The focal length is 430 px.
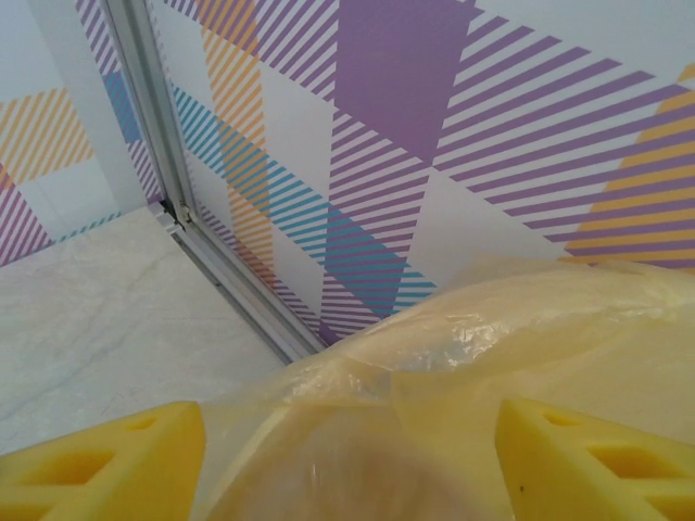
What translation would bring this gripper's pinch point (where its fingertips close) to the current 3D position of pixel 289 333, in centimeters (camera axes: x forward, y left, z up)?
(38.7, 6.1, -4.6)

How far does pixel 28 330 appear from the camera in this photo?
0.440 meters

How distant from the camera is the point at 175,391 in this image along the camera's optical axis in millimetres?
408

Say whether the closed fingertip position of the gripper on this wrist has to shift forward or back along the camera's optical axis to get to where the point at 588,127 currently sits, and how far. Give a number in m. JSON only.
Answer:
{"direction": "forward", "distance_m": 0.086}

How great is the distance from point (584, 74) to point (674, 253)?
8.4cm

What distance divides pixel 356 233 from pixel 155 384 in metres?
0.247

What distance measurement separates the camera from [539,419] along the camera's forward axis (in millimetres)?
78

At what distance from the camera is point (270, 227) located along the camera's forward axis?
0.472 m

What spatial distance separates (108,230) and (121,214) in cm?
4.8

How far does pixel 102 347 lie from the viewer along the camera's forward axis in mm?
432

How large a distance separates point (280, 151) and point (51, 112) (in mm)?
273

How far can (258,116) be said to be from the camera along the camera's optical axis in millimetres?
375

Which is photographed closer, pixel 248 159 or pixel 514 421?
pixel 514 421

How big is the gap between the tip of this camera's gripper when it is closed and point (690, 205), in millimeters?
163

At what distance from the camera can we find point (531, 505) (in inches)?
3.09

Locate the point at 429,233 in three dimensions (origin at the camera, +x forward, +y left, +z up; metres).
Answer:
(0.286, -0.058, 0.019)

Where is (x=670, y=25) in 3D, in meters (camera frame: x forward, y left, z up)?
(0.144, -0.112, 0.080)

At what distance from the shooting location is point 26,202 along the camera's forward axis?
485 millimetres

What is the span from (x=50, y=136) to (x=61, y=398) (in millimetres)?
280

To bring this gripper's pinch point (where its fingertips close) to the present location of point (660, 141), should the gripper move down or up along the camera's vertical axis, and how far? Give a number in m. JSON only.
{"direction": "up", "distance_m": 0.081}

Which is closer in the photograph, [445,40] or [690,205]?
[690,205]

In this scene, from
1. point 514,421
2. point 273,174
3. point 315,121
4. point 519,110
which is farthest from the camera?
point 273,174

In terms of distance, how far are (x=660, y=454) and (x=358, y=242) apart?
0.296 m

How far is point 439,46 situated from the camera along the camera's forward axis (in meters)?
0.212

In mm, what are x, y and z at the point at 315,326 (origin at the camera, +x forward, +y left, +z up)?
(509, 32, -76)

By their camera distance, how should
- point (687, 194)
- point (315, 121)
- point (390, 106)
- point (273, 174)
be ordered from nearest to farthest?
point (687, 194) < point (390, 106) < point (315, 121) < point (273, 174)

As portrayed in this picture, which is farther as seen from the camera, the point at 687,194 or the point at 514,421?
the point at 687,194
